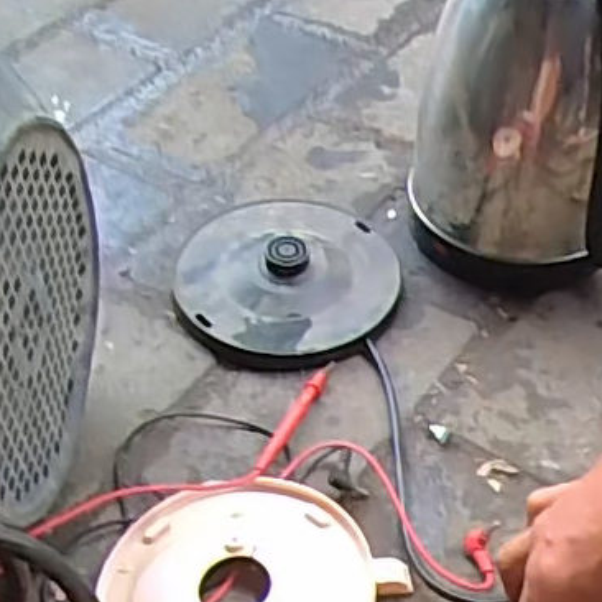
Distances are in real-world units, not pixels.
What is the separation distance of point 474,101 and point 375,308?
190 mm

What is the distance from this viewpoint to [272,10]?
102.9cm

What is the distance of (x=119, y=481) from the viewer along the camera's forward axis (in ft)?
1.927

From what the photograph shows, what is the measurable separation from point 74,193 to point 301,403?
183 mm

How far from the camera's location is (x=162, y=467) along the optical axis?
0.597 meters

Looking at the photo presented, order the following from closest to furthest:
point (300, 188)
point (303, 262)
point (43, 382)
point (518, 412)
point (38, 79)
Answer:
point (43, 382), point (518, 412), point (303, 262), point (300, 188), point (38, 79)

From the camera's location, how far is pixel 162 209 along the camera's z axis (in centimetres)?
78.8

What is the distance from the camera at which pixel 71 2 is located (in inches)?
41.71

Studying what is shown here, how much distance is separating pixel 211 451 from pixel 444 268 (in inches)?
8.94

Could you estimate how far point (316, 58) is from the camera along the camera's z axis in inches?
37.50

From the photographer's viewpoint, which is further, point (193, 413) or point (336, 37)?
point (336, 37)

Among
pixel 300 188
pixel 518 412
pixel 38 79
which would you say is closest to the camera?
pixel 518 412

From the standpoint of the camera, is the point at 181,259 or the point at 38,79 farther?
the point at 38,79

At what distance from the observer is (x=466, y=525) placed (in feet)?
1.831

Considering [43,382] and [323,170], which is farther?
[323,170]

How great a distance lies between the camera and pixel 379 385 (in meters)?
0.639

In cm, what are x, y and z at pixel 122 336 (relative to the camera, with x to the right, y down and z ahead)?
(-11.8, 2.4, 67.7)

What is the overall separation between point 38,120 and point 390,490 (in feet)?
0.861

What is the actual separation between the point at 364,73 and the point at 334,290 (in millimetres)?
315

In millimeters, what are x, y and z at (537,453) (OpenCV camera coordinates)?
(142, 91, 597)

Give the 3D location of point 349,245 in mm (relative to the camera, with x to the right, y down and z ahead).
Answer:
(34, -38, 719)

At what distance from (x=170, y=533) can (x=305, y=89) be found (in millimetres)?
485

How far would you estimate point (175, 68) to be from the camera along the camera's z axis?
0.941m
